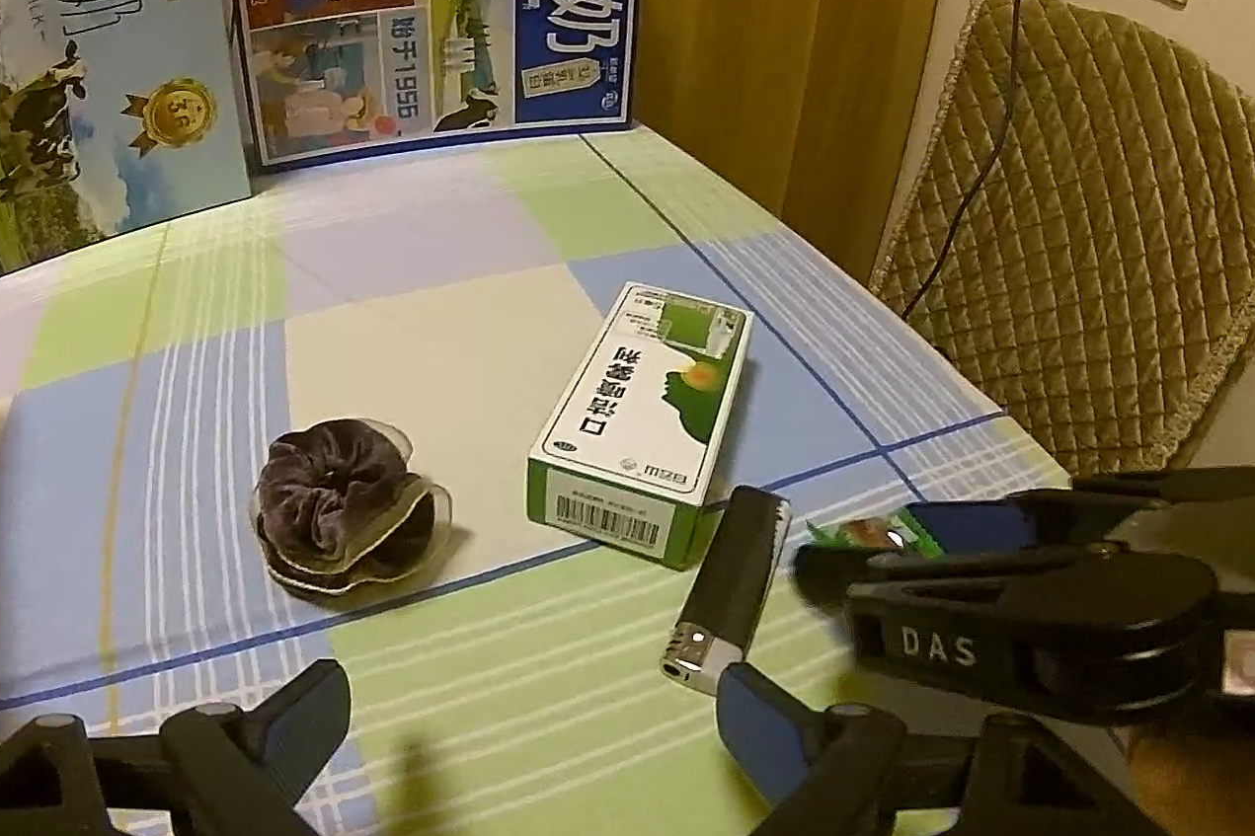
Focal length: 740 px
Operator: Set the gripper width for the cardboard box at <622, 462>: how wide is it?
(a) 55 mm
(b) 82 mm
Robot: (a)
